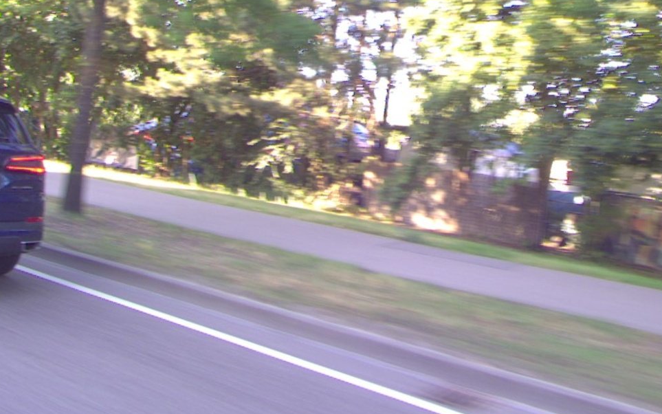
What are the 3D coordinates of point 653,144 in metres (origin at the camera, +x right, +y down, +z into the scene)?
(4.97, -0.92, 9.97)

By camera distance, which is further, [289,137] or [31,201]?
[289,137]

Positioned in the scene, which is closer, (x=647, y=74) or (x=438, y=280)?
(x=438, y=280)

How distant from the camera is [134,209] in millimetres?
12631

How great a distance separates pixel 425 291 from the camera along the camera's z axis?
8074 mm

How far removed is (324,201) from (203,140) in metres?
5.96

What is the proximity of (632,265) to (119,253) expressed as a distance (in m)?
13.7

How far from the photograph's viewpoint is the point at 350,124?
879 inches

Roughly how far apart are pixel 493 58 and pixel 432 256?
6.37 metres

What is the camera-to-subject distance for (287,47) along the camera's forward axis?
951 centimetres

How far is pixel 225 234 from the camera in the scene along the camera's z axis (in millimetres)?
10909

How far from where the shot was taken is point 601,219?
17131 millimetres

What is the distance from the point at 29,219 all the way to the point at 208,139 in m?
21.4

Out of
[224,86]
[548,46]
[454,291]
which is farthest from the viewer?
[224,86]

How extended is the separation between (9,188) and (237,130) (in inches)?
699

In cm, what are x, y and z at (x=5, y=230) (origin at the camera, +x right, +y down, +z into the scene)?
(-249, 16, 557)

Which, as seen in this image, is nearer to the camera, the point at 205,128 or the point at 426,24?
the point at 426,24

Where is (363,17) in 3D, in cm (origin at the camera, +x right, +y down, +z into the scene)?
(105, -568, 2090)

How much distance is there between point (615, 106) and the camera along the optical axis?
1217cm

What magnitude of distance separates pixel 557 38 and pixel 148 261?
339 inches

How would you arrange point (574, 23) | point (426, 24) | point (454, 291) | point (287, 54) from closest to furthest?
point (574, 23) → point (454, 291) → point (287, 54) → point (426, 24)

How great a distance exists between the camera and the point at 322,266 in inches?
353

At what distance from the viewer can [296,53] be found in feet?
31.3
